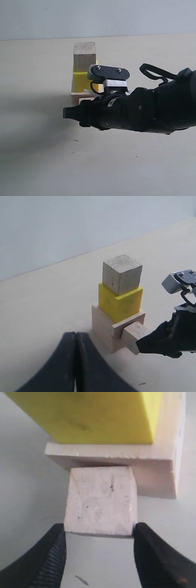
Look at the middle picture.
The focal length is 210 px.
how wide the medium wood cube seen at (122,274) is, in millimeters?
About 71 millimeters across.
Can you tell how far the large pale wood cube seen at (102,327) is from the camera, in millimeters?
Depth: 416 millimeters.
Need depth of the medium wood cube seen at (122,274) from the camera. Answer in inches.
13.0 inches, roughly.
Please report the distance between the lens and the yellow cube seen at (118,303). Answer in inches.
Estimated at 13.9 inches.
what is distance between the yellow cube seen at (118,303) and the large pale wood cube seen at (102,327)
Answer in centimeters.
Just about 8.2 centimeters.
